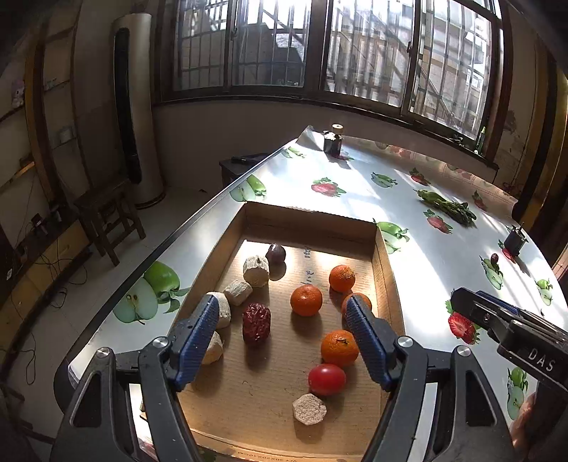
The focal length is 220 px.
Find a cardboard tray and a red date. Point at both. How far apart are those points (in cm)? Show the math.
Cardboard tray: pixel (237, 403), depth ≈ 14.7 cm
Red date: pixel (257, 315), depth ≈ 19.2 cm
Gap in the image plane ≈ 7.4 cm
Depth gap = 19.2 − 14.7 = 4.5 cm
Straight-line distance = √(gap in the image plane² + depth gap²) = √(7.4² + 4.5²) = 8.7 cm
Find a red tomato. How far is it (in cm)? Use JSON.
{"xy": [326, 379], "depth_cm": 14.7}
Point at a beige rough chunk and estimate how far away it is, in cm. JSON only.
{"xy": [310, 409], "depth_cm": 13.4}
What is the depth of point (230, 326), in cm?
20.6
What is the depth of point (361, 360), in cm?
18.3
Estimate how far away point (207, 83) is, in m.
1.41
